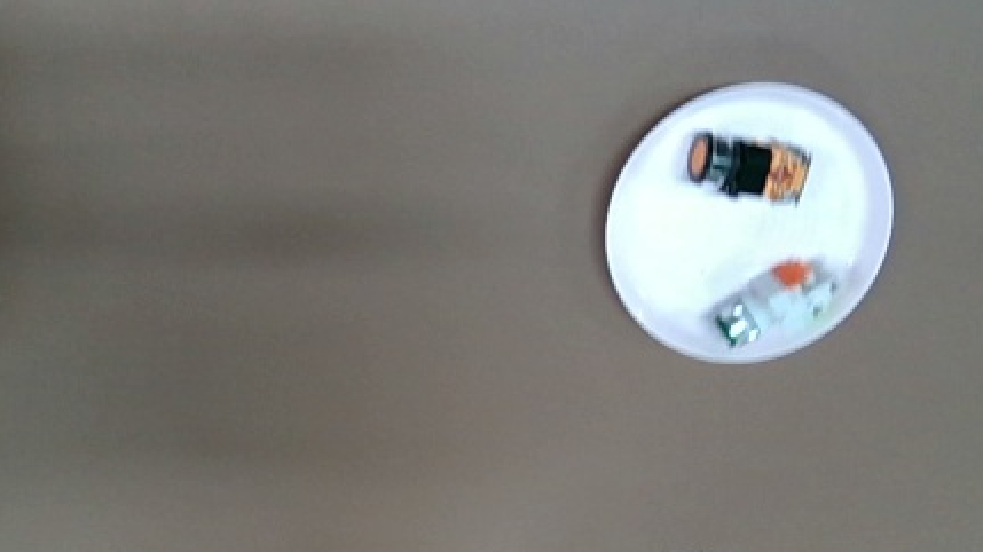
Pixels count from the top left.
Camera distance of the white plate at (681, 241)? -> 58.5 cm
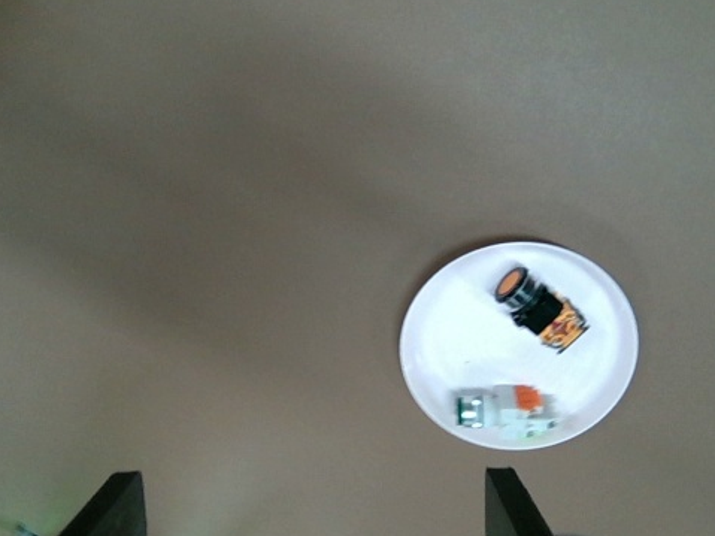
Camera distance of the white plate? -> 48.2 cm
